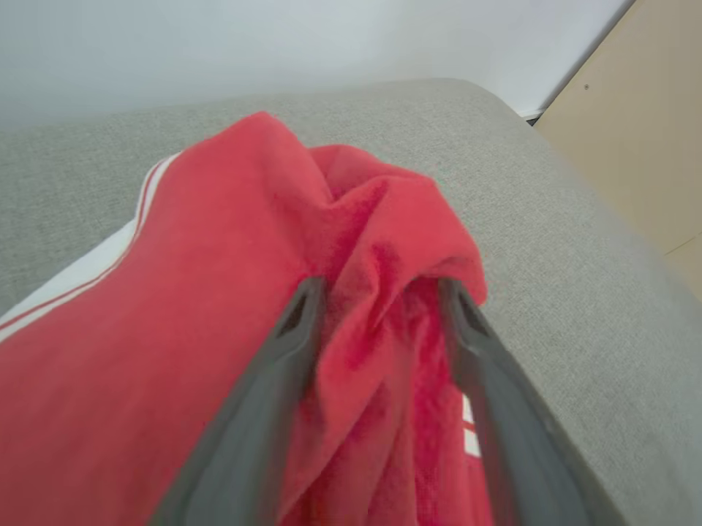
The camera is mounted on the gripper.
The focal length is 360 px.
| depth excess of the spot at pixel (695,442) over the spot at pixel (20,236) (centimeters) | 9.9 |
| depth excess of the spot at pixel (647,166) over the spot at pixel (194,87) (centimeters) | 19.6 |
| depth excess of the spot at pixel (385,30) over the spot at pixel (539,269) (centimeters) | 21.4 |
| the spot at pixel (585,263) depth (from camera) (centimeters) | 31.4 |
| dist the spot at pixel (695,442) to the spot at pixel (585,263) (centimeters) | 17.3 |
